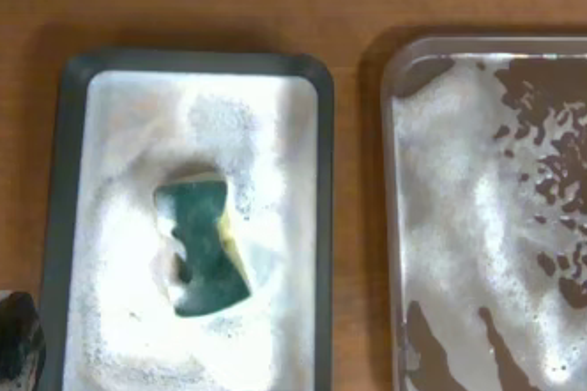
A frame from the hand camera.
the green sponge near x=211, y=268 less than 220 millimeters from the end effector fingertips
No.
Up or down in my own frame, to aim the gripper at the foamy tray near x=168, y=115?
Down.
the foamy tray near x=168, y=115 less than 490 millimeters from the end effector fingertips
Yes.
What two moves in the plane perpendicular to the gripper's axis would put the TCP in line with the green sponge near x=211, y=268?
Left: 78 millimeters; down: 186 millimeters.
